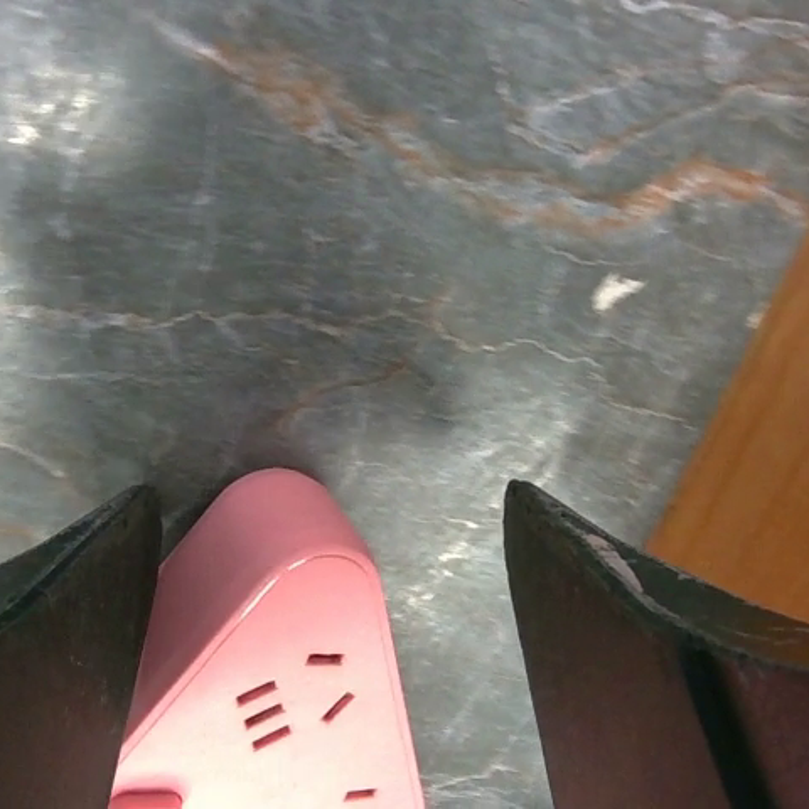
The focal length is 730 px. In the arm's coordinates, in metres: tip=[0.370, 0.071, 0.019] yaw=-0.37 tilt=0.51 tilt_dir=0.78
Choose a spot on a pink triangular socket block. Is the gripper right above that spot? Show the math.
Pink triangular socket block: pixel (270, 707)
Where the gripper would land: (329, 497)
Offset right in the picture: about -0.018 m
Offset up in the picture: about -0.026 m
Picture right, in the arm's axes = (cos(yaw), sin(yaw)) = (cos(-0.37), sin(-0.37)) = (0.932, -0.362)
Picture up, in the arm's axes = (-sin(yaw), cos(yaw)) = (0.362, 0.932)
Move = offset right * picture right + offset up * picture up = -0.018 * (0.932, -0.362) + (-0.026) * (0.362, 0.932) = (-0.026, -0.018) m
Goal = tip + move = (0.370, 0.071) + (-0.026, -0.018) = (0.344, 0.053) m
Distance to move = sqrt((-0.026)^2 + (-0.018)^2) = 0.032 m
Lined up (within 0.02 m)? 0.032 >= 0.02, so no
